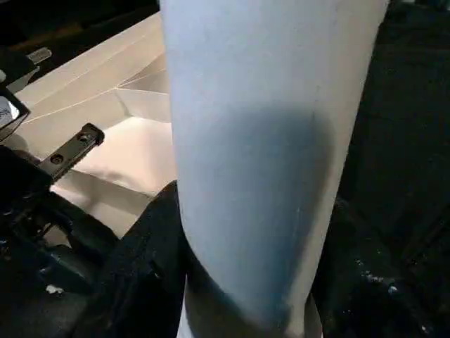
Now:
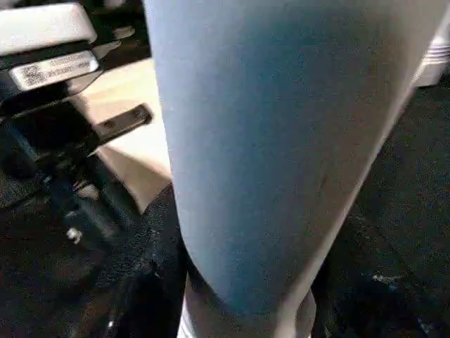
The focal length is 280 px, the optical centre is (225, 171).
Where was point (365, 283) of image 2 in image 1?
on the gripper
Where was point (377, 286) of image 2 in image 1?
on the gripper
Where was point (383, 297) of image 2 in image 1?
on the gripper
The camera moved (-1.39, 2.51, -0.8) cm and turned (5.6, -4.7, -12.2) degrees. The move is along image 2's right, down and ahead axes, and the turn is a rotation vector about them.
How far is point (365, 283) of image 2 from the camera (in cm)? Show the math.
In image 1: it moves with the camera, so can't triangulate
Estimated depth ≈ 6.1 cm
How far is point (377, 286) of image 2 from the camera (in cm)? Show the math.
In image 1: it moves with the camera, so can't triangulate
Estimated depth ≈ 5.9 cm
